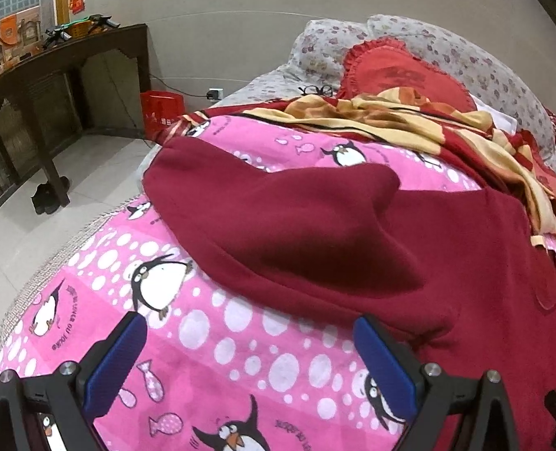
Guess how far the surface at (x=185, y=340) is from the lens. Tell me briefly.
About 131 mm from the camera.

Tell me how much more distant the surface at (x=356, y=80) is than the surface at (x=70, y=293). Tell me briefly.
Around 452 mm deeper.

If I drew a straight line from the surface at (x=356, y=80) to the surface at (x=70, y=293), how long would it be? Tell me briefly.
Looks like 752 mm.

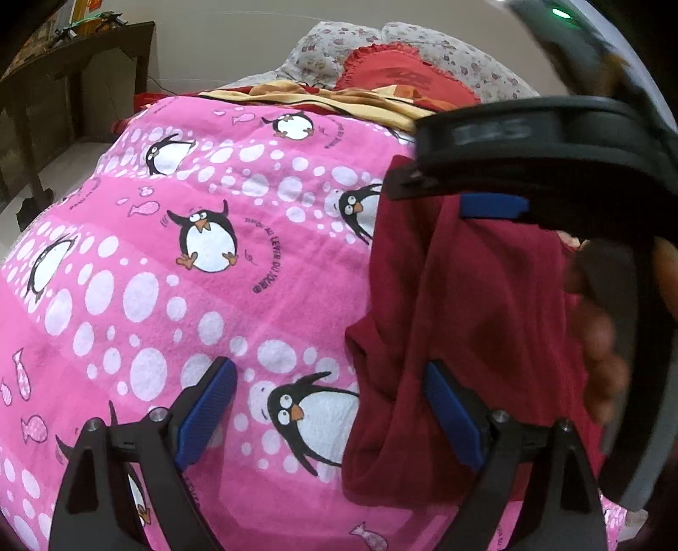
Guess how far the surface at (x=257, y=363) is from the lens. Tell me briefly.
About 115 mm from the camera.

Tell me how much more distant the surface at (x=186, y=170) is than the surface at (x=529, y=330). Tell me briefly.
Around 37 mm deeper.

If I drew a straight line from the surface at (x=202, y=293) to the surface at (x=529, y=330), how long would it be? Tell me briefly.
Looks like 193 mm.

